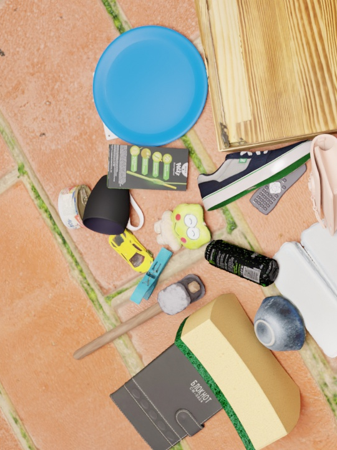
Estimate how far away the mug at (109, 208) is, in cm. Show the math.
Endpoints: (82, 218), (143, 218)
True size ≈ 12.0 cm
Size in pixels = 143 - 82 = 61 px
Focal length ≈ 570 px
Distance = focal length · true size / size in pixels = 570 · 12.0 / 61 = 112.1 cm
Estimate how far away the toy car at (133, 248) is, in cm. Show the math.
Endpoints: (110, 235), (146, 272)
True size ≈ 10.3 cm
Size in pixels = √((146 - 110)² + (272 - 235)²) = 52 px
Distance = focal length · true size / size in pixels = 570 · 10.3 / 52 = 112.9 cm
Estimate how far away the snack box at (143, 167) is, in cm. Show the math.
Endpoints: (108, 165), (188, 170)
True size ≈ 15.1 cm
Size in pixels = √((188 - 108)² + (170 - 165)²) = 80 px
Distance = focal length · true size / size in pixels = 570 · 15.1 / 80 = 107.6 cm
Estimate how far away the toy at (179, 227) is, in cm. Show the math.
Endpoints: (154, 230), (209, 230)
True size ≈ 10.6 cm
Size in pixels = 209 - 154 = 55 px
Distance = focal length · true size / size in pixels = 570 · 10.6 / 55 = 109.9 cm
